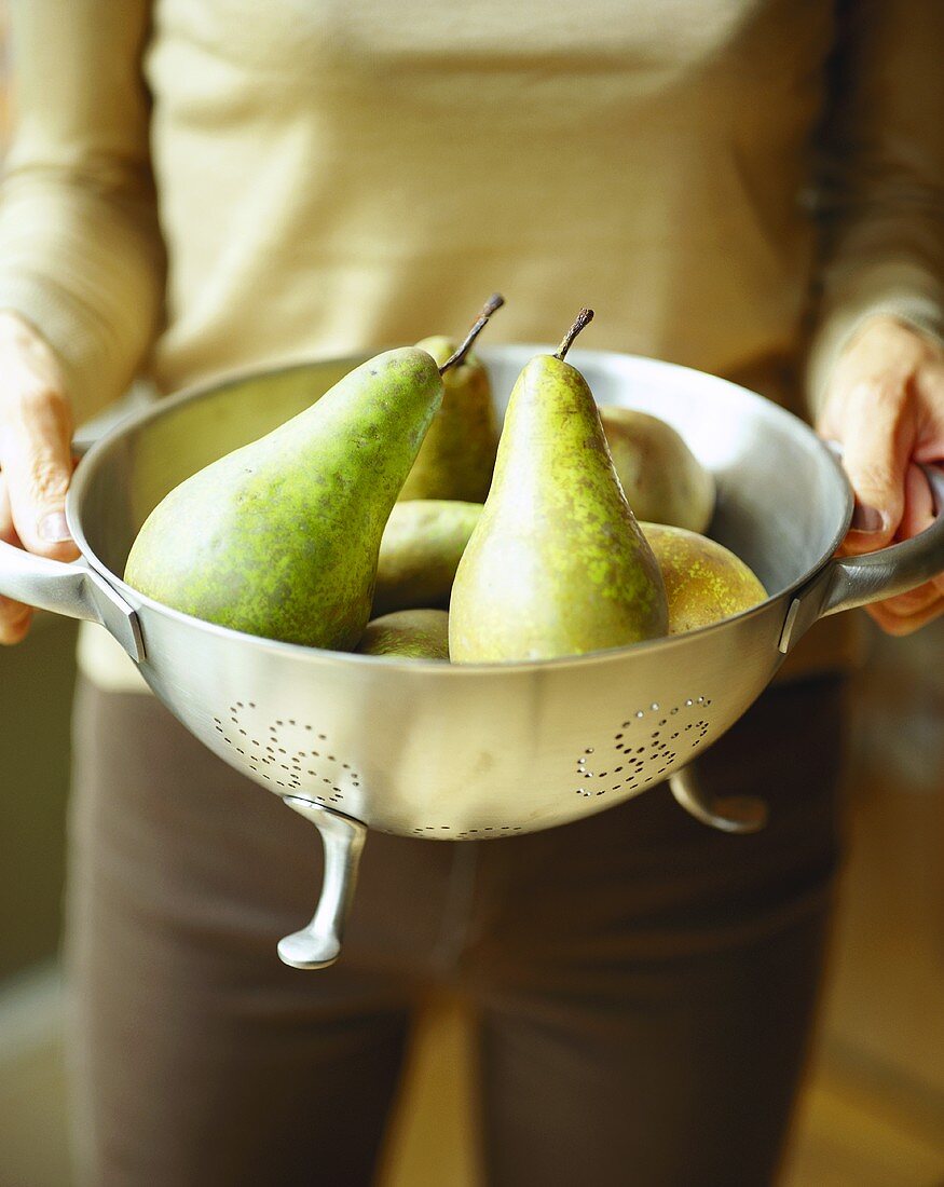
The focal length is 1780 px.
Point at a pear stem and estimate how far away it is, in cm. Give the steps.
Position in the image: (474, 331)
Opposite edges: (443, 374), (500, 294)
Size in pixels = √((500 - 443)² + (374 - 294)²) = 98 px
True size ≈ 3.2 cm
Distance = focal length · true size / size in pixels = 1780 · 3.2 / 98 = 58.1 cm
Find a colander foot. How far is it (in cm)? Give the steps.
Position in the image: (332, 887)
Opposite edges: (315, 968), (338, 812)
Size in pixels = √((338 - 315)² + (968 - 812)²) = 158 px
True size ≈ 4.6 cm
Distance = focal length · true size / size in pixels = 1780 · 4.6 / 158 = 51.8 cm
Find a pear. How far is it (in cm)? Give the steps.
Position in the image: (296, 510)
Opposite edges: (189, 614), (484, 322)
Size in pixels = √((484 - 189)² + (614 - 322)²) = 415 px
True size ≈ 12.2 cm
Distance = focal length · true size / size in pixels = 1780 · 12.2 / 415 = 52.3 cm
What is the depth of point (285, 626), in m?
0.508
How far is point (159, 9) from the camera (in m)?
0.729
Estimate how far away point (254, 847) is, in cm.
75.0
